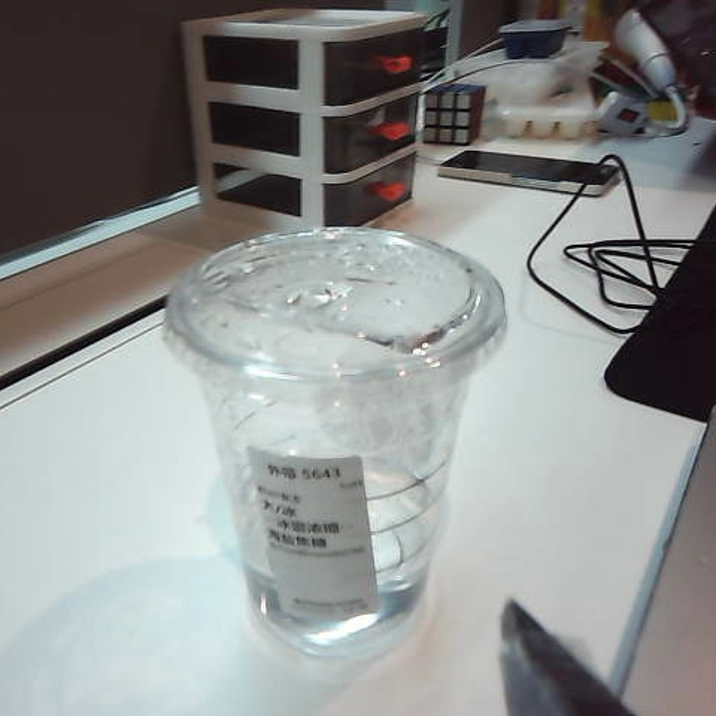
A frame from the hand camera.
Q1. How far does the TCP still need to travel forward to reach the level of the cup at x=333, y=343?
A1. 84 mm

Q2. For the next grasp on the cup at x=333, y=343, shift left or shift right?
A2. Right

